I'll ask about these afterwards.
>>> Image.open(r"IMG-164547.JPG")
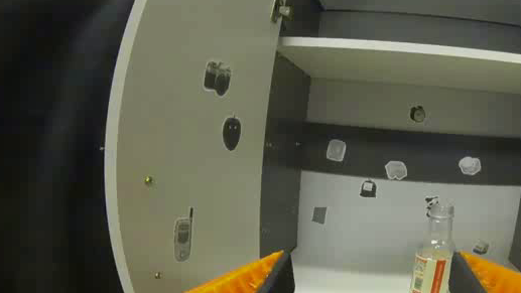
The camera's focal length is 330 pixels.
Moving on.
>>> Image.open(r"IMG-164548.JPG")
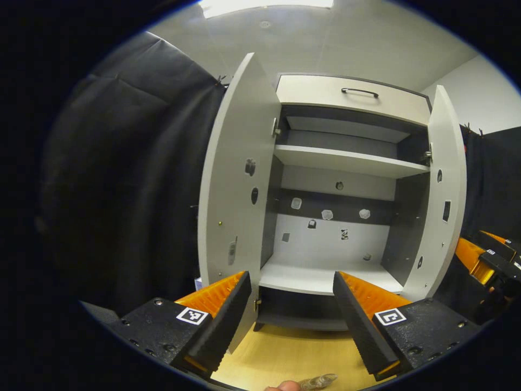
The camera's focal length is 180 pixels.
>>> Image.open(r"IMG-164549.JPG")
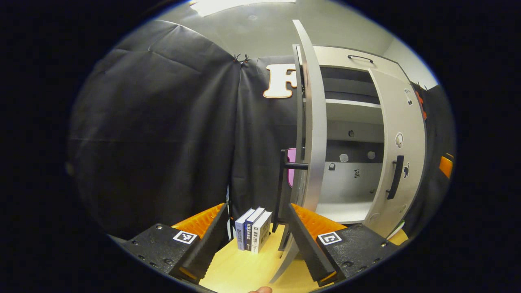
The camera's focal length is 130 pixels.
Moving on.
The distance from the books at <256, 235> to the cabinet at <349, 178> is 21.4 inches.
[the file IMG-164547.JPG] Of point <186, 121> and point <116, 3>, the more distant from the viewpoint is point <116, 3>.
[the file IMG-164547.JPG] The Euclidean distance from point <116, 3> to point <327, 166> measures 26.3 inches.
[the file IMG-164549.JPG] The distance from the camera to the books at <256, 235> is 19.1 inches.
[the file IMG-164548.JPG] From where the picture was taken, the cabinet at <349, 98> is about 15.6 inches away.
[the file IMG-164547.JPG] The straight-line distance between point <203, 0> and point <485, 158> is 24.1 inches.
